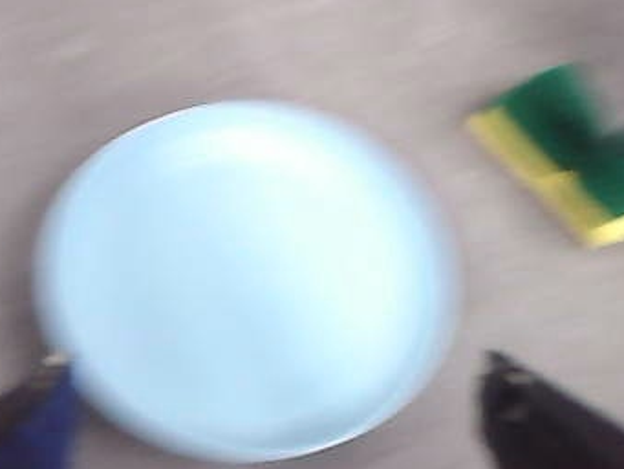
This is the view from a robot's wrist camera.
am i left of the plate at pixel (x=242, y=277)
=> No.
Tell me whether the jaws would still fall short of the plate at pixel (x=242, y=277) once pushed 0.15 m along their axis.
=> Yes.
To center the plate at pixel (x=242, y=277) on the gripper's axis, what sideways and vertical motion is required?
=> 0.019 m left; 0.112 m down.
